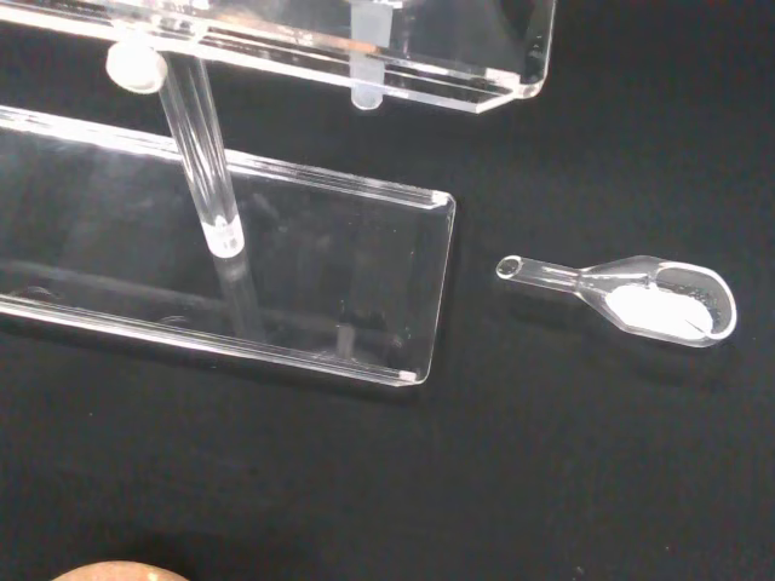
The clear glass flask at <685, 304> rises 2.7 centimetres from the table.
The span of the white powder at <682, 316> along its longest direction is 4.8 centimetres.
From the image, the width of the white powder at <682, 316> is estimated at 1.8 centimetres.
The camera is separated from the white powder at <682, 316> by 33.3 centimetres.
